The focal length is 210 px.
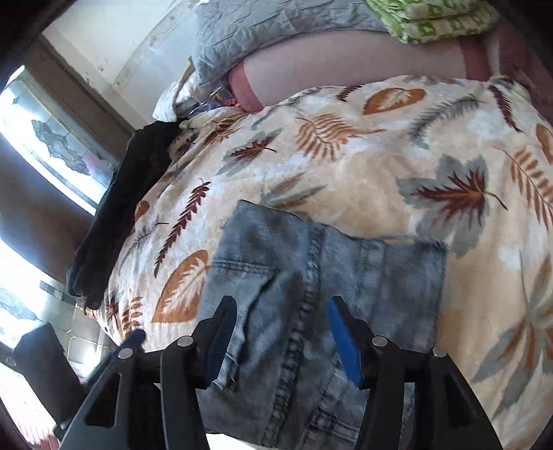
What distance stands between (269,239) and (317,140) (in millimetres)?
227

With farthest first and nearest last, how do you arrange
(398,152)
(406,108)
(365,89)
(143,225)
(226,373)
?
(143,225) > (365,89) > (406,108) > (398,152) > (226,373)

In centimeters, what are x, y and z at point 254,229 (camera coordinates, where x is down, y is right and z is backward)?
(-1.4, -2.4, -20.2)

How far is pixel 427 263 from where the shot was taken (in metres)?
0.126

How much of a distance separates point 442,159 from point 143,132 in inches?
33.12

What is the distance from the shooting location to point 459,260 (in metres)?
0.146

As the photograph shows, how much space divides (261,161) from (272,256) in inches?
9.62

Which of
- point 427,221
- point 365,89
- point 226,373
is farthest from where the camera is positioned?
point 365,89

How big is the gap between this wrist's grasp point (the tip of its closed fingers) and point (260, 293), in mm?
44

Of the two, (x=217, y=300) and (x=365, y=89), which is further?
(x=365, y=89)

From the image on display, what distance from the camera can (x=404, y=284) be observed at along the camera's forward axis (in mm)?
130

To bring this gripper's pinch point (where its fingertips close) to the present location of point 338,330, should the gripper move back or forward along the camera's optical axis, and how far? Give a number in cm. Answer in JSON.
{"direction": "back", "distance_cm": 3.4}

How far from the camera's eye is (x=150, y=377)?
0.060m

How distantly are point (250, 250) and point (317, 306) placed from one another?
8.1 centimetres

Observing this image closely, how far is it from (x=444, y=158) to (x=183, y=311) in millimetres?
414

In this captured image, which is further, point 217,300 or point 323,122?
point 323,122

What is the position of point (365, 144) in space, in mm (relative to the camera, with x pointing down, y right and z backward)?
(-128, 110, -236)

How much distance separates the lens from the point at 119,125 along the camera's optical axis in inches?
33.58

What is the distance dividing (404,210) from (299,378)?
0.190m

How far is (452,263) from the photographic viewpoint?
0.488 feet

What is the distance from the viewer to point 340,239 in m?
0.159

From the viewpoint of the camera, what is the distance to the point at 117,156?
2.965 ft

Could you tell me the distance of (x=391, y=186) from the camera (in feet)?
0.699

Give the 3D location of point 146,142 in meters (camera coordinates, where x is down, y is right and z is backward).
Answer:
(-0.352, -0.466, -0.568)

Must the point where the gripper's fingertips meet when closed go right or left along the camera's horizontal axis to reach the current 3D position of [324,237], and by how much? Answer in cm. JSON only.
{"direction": "right", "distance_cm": 3.4}

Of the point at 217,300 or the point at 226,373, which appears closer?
the point at 226,373

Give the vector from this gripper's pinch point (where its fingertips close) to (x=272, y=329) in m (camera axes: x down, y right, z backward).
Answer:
(0.028, -0.007, -0.023)
